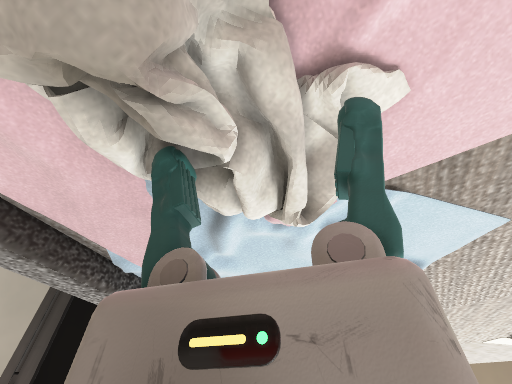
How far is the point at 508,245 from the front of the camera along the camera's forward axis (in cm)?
28.1

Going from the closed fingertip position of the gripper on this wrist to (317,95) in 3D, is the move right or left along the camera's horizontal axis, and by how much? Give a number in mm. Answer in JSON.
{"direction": "right", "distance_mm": 32}

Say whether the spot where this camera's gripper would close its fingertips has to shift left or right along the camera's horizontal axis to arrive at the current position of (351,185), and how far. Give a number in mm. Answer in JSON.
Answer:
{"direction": "right", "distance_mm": 29}

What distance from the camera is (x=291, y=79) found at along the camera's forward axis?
4.68 inches

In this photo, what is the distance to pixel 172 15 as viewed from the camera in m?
0.077

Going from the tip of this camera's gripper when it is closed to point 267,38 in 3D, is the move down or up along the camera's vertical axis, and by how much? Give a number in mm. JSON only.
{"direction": "up", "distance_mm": 43}

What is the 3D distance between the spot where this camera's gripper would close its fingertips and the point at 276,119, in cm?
1.6

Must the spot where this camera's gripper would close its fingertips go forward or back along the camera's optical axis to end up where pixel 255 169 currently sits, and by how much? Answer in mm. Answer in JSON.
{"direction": "forward", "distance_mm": 18}

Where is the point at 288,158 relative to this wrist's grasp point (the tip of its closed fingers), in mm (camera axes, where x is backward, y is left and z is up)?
(-18, -16, -6)

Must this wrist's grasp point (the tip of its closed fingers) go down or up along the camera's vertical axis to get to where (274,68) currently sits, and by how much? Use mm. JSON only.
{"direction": "up", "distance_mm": 32}

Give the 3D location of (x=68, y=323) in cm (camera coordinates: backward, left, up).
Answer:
(-55.7, 42.1, -29.5)

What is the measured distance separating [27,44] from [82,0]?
0.019 metres

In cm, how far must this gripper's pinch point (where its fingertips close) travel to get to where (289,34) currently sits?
5.6

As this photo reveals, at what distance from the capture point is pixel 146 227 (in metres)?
0.239

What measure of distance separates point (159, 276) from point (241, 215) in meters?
0.135

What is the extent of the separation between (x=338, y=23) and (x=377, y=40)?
23 millimetres

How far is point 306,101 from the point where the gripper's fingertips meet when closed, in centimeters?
4.1

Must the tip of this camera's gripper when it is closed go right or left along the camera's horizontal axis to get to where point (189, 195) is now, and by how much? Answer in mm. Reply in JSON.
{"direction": "left", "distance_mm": 30}

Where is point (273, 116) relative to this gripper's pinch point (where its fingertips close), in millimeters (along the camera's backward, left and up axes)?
(-5, -7, 14)

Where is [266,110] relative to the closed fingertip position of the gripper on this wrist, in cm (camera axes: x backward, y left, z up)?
(-0.5, -0.4, 1.7)
